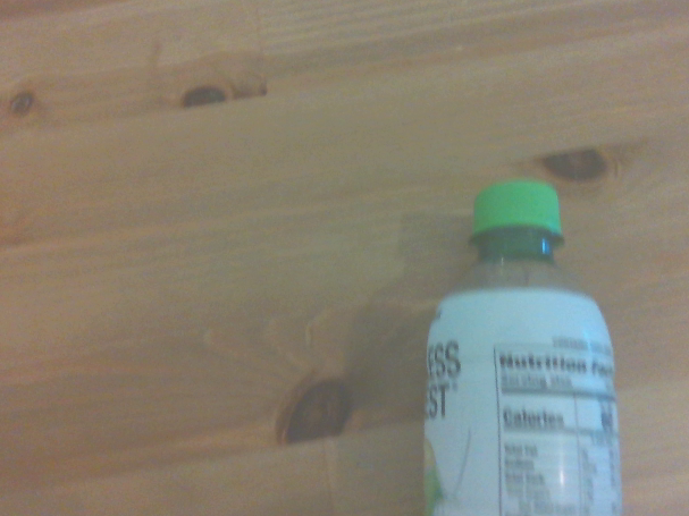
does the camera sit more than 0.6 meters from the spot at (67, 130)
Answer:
No.
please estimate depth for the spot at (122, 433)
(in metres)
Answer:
About 0.271 meters.
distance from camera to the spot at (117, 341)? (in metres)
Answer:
About 0.281 meters.
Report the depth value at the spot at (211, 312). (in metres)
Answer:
About 0.283 meters.
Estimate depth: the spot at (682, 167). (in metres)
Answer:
About 0.289 meters.
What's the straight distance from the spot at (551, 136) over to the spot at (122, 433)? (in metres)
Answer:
About 0.223 meters.
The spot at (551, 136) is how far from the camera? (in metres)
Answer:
About 0.300 meters.
